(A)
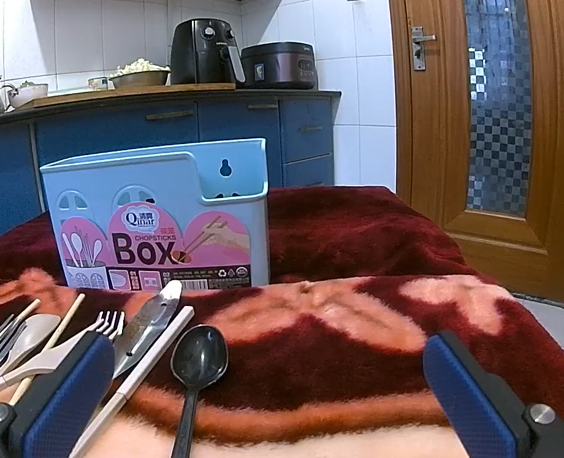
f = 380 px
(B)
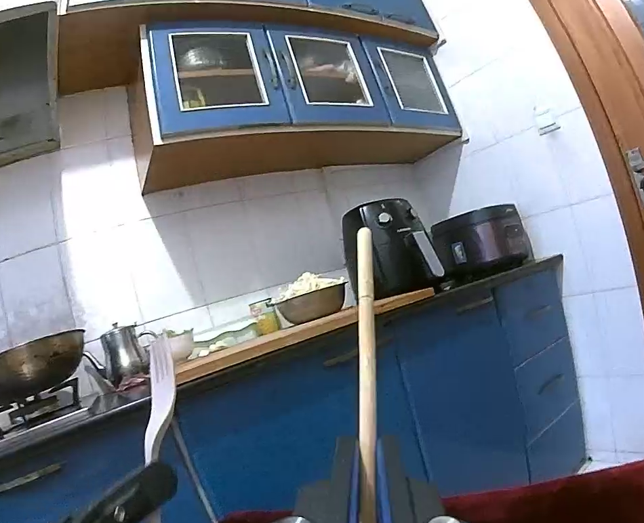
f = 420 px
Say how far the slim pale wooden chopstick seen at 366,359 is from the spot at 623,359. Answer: roughly 137.1 centimeters
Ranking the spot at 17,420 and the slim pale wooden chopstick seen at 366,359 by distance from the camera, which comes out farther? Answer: the spot at 17,420
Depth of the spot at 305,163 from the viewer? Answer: roughly 139.7 centimeters
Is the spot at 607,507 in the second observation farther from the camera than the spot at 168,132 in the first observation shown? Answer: no
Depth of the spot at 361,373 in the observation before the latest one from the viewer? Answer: roughly 18.3 centimeters
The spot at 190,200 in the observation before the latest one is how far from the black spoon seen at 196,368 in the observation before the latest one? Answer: roughly 12.9 centimeters
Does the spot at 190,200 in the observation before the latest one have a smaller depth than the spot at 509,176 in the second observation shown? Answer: yes
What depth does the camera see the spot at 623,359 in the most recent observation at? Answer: roughly 107.2 centimeters
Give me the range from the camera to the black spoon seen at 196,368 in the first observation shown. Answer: roughly 17.9 centimeters
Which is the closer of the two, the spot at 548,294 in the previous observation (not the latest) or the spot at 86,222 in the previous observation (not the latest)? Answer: the spot at 86,222 in the previous observation (not the latest)
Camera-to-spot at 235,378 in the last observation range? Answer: roughly 66.9 centimeters
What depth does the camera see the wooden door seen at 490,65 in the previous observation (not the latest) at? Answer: roughly 114.9 centimeters
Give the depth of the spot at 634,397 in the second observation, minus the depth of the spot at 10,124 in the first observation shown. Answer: 44.7 centimeters
